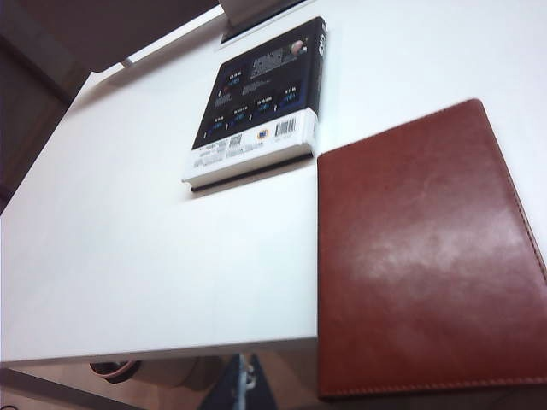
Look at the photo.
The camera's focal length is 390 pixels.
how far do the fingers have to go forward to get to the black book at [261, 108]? 40.9 centimeters.
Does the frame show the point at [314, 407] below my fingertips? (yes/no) Yes.
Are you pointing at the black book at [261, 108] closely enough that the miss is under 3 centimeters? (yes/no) No.
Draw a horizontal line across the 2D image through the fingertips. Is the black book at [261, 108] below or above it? Above.
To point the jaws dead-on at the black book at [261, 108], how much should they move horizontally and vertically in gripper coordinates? Left: 2.1 centimeters and down: 6.8 centimeters.
